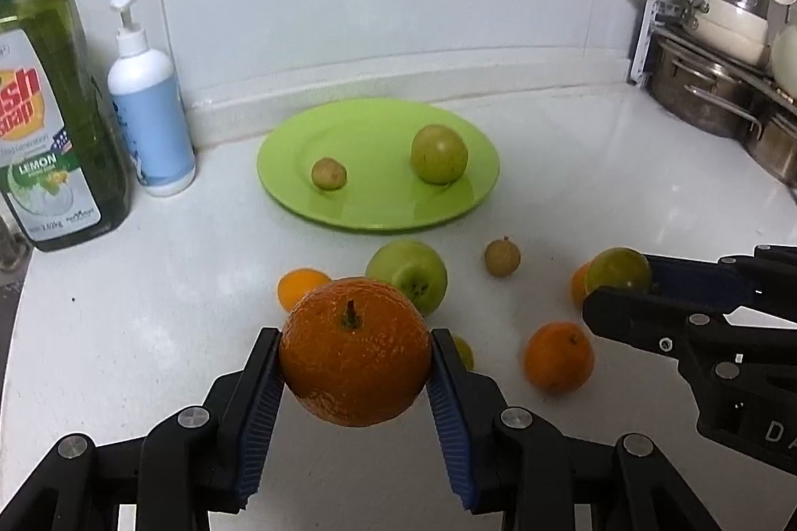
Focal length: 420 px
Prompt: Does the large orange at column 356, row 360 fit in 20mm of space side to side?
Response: no

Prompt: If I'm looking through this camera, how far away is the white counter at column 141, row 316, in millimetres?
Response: Around 266mm.

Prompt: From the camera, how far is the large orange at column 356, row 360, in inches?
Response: 3.6in or so.

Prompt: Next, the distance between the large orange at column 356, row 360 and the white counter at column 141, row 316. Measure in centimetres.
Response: About 23.2cm, straight-line.

